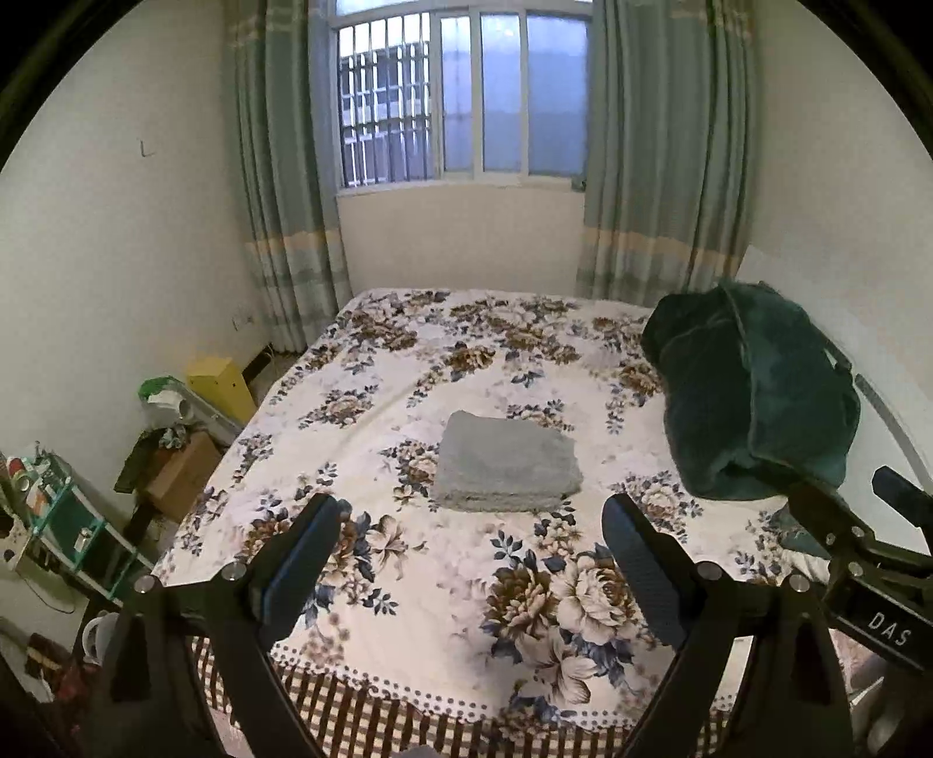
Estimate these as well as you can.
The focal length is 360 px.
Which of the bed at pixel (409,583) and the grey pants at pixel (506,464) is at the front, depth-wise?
the bed
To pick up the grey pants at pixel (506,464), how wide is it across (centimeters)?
33.9 centimeters
